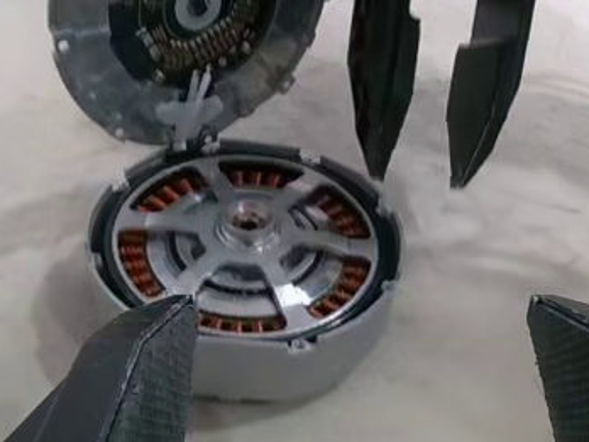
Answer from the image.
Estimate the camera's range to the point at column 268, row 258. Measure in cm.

roughly 19.4cm

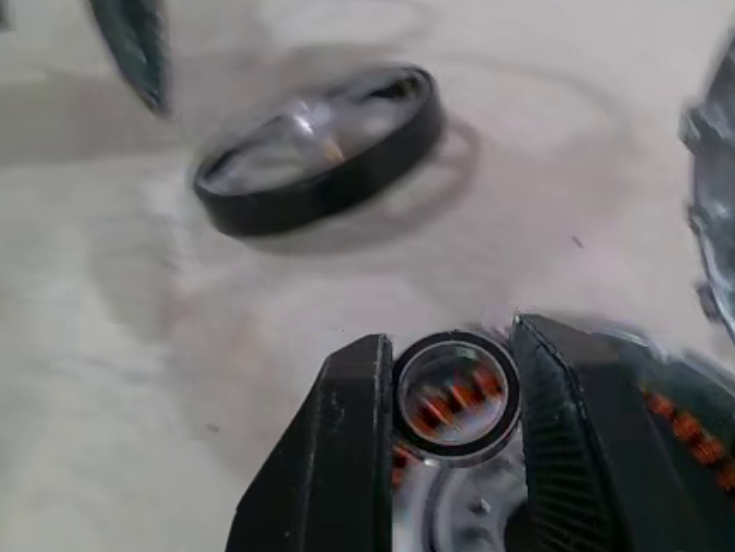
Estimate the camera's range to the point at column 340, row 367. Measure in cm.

roughly 8.8cm

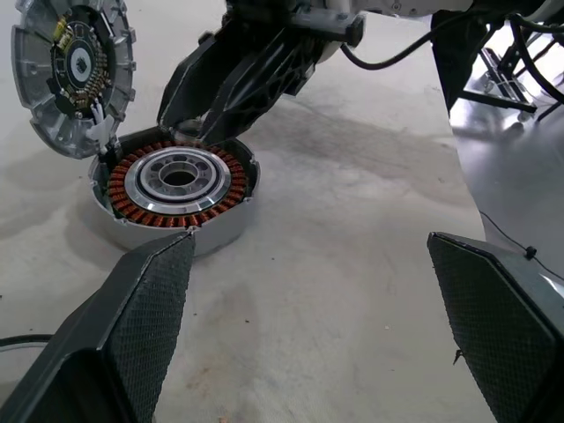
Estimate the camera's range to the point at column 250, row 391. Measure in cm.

roughly 14.3cm

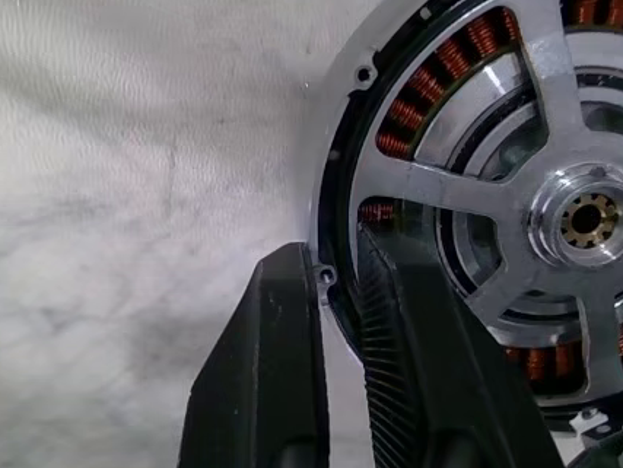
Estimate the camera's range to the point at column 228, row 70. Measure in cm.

roughly 12.9cm

